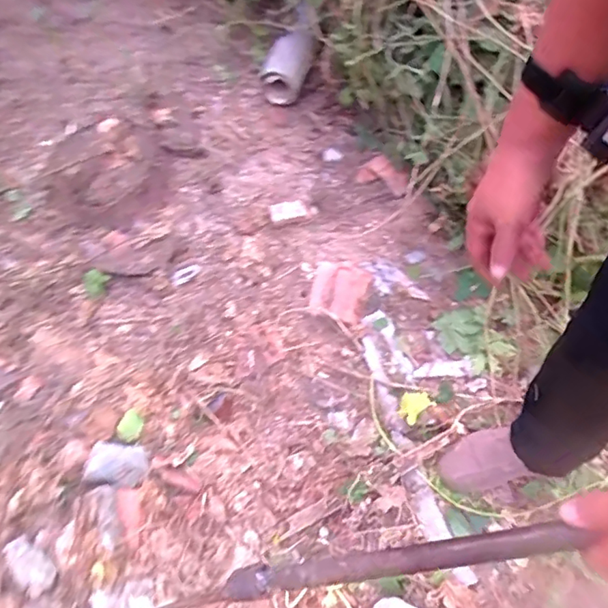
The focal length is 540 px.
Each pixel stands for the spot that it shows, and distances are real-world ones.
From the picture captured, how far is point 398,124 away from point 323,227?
0.958 feet

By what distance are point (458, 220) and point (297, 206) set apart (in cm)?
36.8

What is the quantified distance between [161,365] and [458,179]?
27.83 inches

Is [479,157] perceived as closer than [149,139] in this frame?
Yes

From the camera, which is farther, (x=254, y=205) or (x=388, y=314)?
(x=254, y=205)

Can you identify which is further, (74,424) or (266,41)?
(266,41)

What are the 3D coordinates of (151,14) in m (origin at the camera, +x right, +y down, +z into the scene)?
(-0.424, -0.806, 1.506)

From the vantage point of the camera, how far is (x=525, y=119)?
479 millimetres

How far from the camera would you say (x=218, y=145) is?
1357mm

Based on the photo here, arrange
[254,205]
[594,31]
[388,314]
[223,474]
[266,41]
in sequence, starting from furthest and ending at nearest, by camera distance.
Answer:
[266,41], [254,205], [388,314], [223,474], [594,31]

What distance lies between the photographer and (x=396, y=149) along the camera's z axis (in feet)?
4.07

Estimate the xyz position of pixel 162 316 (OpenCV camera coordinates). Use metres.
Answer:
(-0.303, 0.026, 1.162)

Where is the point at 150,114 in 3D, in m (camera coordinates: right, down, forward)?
(-0.379, -0.468, 1.334)

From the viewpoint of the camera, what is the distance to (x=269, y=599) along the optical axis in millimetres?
903

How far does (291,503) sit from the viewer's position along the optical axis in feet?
3.16

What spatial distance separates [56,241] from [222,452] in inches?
24.23

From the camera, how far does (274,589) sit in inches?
35.64

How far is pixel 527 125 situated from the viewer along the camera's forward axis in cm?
47.9

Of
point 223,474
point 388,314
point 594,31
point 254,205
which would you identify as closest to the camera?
point 594,31

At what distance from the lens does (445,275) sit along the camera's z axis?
1.17 metres

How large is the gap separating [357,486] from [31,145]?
1151 millimetres

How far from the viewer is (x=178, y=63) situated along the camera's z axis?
4.795ft

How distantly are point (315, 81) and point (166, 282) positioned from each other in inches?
25.67
